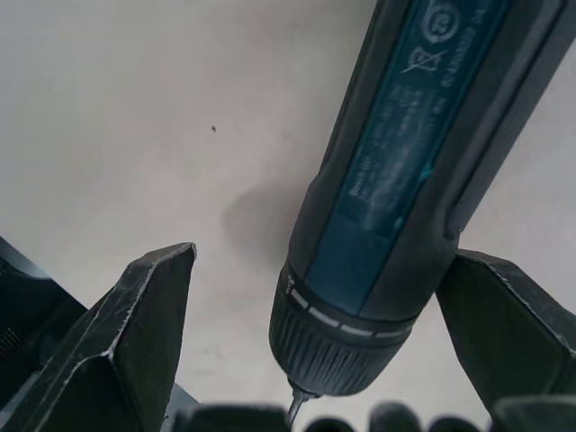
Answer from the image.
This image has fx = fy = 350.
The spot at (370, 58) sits 0.067 m from the camera.
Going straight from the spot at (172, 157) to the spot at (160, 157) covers 0.004 m.
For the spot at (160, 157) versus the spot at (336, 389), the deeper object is the spot at (160, 157).
